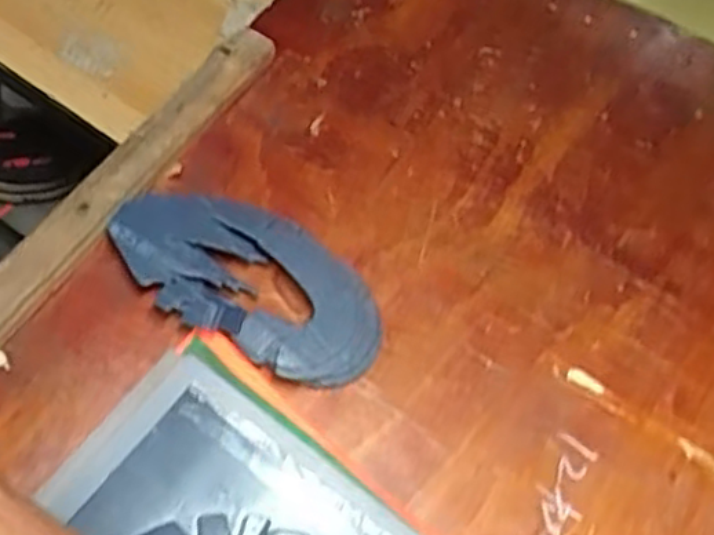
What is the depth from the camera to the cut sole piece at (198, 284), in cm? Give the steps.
Edges: (119, 207), (377, 354)
True size across the view ≈ 17.9 cm
Apparent size = √((377 - 119)² + (354 - 207)²) = 297 px
Focal length ≈ 900 px
Distance from the camera = focal length × true size / apparent size = 900 × 17.9 / 297 = 54.2 cm
